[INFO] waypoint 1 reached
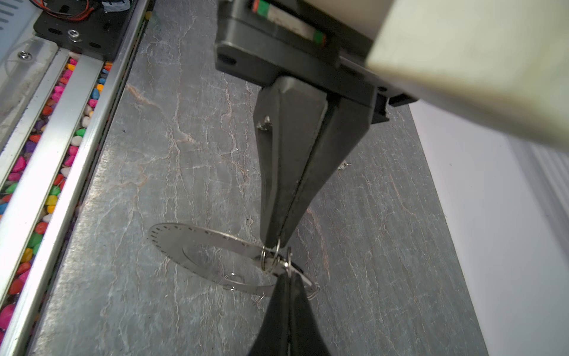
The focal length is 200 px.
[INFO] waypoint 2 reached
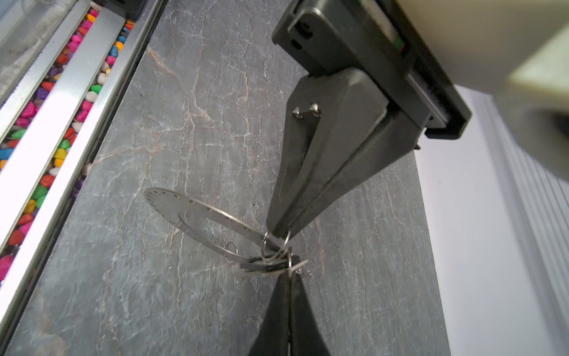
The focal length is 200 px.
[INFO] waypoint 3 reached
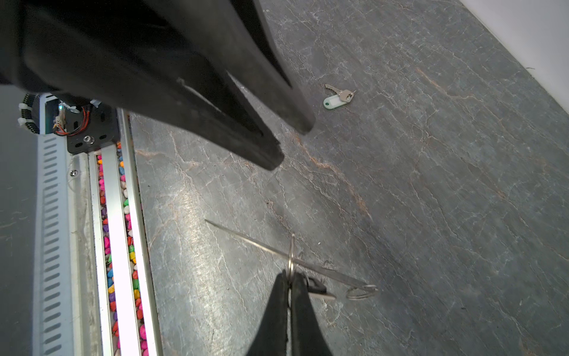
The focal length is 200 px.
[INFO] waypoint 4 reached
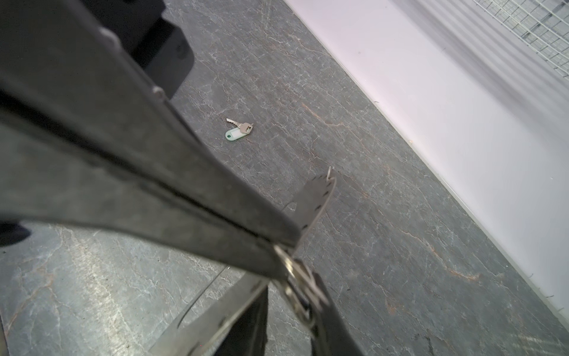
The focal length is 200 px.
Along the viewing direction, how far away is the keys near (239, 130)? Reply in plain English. Approximately 387 millimetres.
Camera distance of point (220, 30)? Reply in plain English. 499 millimetres or so.
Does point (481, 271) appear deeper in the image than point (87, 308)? Yes
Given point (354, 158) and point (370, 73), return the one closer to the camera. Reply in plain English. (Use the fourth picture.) Should be point (354, 158).
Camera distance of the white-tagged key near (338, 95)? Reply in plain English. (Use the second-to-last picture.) That's 348 millimetres.
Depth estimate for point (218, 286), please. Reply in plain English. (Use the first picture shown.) 227 millimetres or so.
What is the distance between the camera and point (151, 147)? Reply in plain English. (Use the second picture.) The camera is 218 millimetres from point (151, 147).
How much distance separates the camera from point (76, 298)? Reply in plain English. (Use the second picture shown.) About 160 millimetres.
